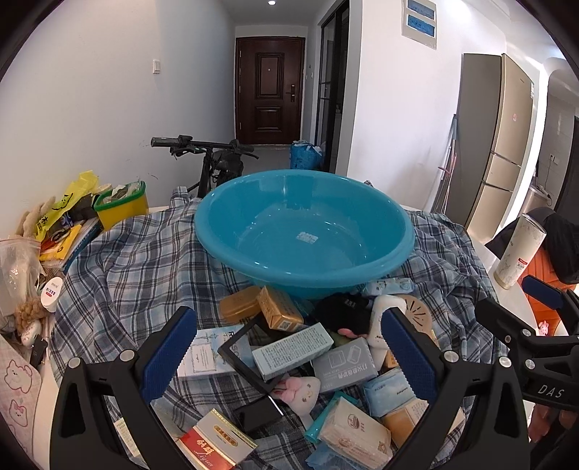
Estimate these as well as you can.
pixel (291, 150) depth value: 268 cm
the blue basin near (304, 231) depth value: 45 cm
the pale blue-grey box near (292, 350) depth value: 20 cm
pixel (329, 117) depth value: 221 cm
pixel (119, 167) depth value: 73 cm
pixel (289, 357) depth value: 19 cm
